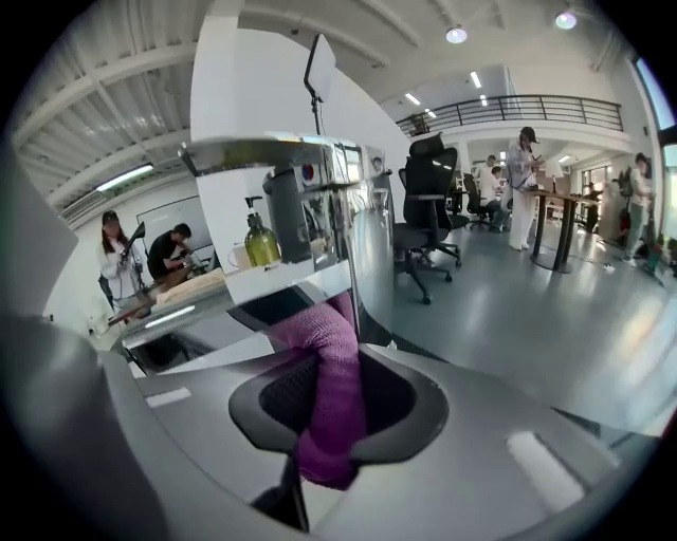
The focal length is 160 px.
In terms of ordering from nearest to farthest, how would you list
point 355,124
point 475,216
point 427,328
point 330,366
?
point 330,366, point 427,328, point 355,124, point 475,216

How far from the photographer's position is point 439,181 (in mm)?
922

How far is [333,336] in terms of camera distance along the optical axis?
102 mm

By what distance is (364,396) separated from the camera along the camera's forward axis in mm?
95

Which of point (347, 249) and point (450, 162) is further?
point (450, 162)

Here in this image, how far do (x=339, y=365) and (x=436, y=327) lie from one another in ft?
3.025

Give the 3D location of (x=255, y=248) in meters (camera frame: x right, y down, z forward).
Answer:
(-0.156, -0.033, 0.275)

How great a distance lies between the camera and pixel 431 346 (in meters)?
0.693

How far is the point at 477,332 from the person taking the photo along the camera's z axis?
0.684m

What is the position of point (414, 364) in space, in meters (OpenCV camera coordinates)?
(0.041, 0.053, 0.075)

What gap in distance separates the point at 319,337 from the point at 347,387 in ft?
0.135

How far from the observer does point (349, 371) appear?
0.097 m

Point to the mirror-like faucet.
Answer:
(307, 212)

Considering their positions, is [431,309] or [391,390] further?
[431,309]

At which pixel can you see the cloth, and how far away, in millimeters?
(330,381), 96 millimeters

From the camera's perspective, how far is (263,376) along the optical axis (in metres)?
0.062

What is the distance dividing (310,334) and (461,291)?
131.3cm

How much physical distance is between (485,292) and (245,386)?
1459 millimetres

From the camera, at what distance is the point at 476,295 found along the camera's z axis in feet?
3.107
